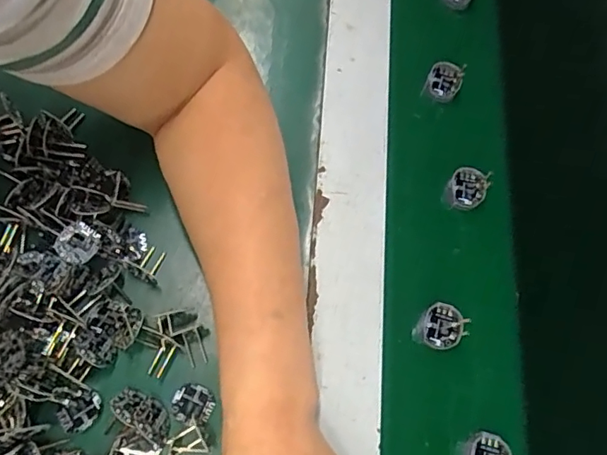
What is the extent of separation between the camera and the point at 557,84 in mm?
562

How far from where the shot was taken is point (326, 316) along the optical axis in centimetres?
33.4

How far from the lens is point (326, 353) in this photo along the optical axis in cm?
32.9

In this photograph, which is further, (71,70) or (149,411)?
(149,411)

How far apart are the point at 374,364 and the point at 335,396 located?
30mm

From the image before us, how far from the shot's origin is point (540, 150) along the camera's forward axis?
676 mm

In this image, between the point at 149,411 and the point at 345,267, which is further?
the point at 345,267

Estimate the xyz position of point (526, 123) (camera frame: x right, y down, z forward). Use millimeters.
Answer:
(262, -122, 626)

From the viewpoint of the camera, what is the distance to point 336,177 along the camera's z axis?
371 mm

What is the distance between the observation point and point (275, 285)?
11.16 inches

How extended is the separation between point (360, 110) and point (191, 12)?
14.5cm

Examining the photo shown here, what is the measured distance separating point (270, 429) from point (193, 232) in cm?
11.7

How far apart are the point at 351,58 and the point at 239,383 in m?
0.26

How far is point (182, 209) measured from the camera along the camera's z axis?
0.31m

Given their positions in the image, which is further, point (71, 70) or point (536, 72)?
point (536, 72)

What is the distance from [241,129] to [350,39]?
16.3cm

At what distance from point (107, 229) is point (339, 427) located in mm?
184

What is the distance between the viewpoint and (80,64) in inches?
10.11

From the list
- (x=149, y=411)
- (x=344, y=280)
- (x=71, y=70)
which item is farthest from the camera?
(x=344, y=280)

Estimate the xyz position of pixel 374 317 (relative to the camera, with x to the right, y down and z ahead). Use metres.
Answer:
(0.045, 0.057, 0.336)

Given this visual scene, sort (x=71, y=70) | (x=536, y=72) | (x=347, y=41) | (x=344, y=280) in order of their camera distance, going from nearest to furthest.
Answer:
(x=71, y=70) < (x=344, y=280) < (x=347, y=41) < (x=536, y=72)

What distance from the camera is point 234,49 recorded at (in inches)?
12.38

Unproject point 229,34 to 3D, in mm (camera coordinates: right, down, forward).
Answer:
(-44, -113, 313)
